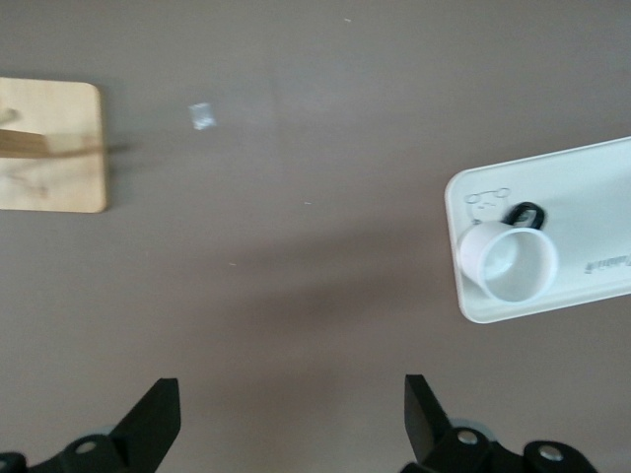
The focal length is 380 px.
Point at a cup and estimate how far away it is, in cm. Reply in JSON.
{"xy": [509, 258], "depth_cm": 52.5}
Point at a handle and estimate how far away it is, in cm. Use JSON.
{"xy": [518, 214], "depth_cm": 50.0}
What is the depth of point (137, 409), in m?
0.124
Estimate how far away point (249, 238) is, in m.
0.515
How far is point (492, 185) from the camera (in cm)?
51.2
